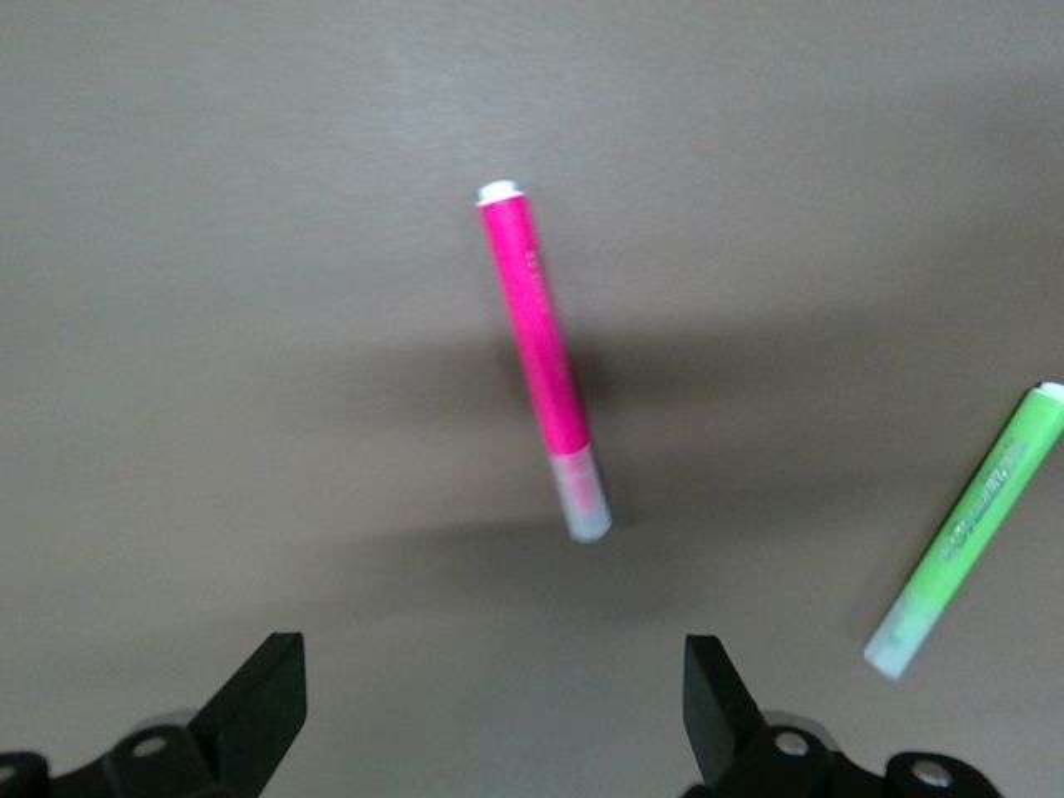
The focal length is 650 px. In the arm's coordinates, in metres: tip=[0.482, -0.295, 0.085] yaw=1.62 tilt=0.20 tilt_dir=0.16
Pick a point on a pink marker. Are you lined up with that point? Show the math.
Pink marker: at (504, 206)
Spot straight below the gripper: (505, 500)
Offset right in the image ≈ 0.003 m
Offset up in the image ≈ 0.109 m
Image right, in the arm's axes = (cos(yaw), sin(yaw)) = (cos(1.62), sin(1.62)) = (-0.049, 0.999)
Image up, in the arm's axes = (-sin(yaw), cos(yaw)) = (-0.999, -0.049)
Move = offset right × image right + offset up × image up = 0.003 × (-0.049, 0.999) + 0.109 × (-0.999, -0.049) = (-0.109, -0.002) m
Target = tip + move = (0.482, -0.295) + (-0.109, -0.002) = (0.373, -0.297) m
Distance to move = √((-0.109)² + (-0.002)²) = 0.109 m
Lined up (within 0.02 m)? 0.109 ≥ 0.02, so no
